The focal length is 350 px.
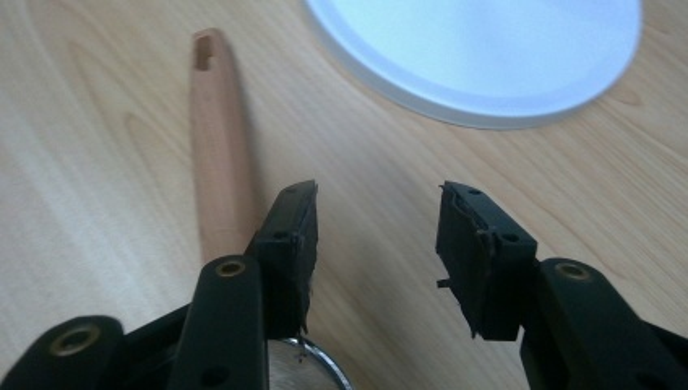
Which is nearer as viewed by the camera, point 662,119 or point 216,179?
point 216,179

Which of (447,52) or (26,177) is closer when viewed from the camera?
(26,177)

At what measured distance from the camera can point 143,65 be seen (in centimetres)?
17.2

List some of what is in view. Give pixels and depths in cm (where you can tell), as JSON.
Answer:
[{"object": "metal ring", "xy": [313, 368]}, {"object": "handle", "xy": [219, 155], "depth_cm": 13.8}]

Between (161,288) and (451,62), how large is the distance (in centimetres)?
17.3

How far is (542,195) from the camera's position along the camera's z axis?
0.577ft

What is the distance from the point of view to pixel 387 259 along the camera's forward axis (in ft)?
0.51

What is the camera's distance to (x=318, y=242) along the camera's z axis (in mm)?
155

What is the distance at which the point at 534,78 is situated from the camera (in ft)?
0.61

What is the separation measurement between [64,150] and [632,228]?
0.27 m

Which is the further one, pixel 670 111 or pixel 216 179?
pixel 670 111

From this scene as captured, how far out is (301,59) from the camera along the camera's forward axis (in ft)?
0.60

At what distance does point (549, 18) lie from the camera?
20.4cm

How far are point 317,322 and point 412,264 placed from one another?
49 millimetres

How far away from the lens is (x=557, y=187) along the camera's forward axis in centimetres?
17.9

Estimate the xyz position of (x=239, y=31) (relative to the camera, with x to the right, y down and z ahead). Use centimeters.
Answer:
(-5.5, -8.6, 18.5)

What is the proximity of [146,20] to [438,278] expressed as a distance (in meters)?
0.19

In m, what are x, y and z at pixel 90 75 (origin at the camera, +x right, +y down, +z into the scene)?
(-0.121, -0.057, 0.167)
